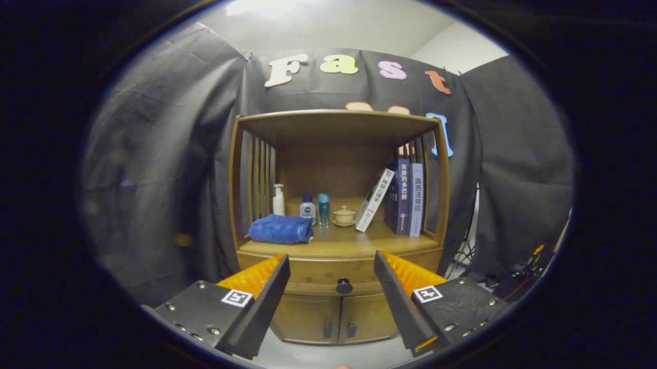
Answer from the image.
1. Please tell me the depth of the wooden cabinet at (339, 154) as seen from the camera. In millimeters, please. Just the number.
696
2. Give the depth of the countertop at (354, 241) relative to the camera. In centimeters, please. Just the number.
45.4
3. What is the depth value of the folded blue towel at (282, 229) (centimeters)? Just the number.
41.4
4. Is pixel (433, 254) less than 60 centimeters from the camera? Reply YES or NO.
YES
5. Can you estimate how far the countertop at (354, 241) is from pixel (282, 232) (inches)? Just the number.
8.0
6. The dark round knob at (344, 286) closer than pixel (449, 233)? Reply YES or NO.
YES
